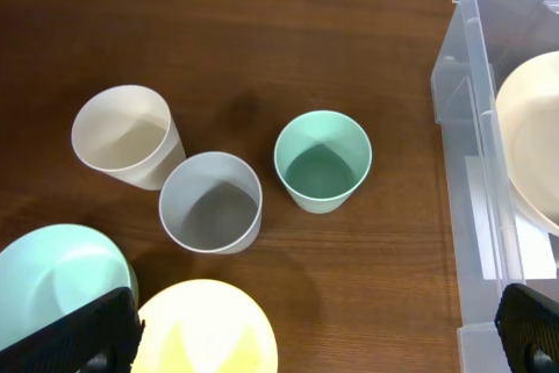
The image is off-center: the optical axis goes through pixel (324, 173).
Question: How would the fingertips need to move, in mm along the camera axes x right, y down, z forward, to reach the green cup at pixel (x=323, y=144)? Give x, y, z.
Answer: (1, -61, 264)

